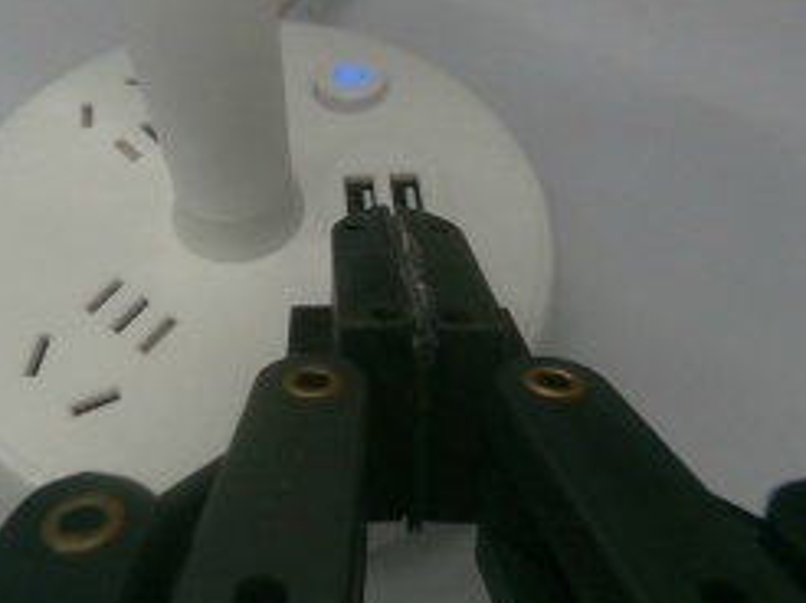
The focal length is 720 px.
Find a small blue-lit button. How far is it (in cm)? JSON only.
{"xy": [352, 83], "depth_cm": 15.1}
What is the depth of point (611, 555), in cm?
5.0
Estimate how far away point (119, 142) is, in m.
0.145
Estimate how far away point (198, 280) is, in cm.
12.5
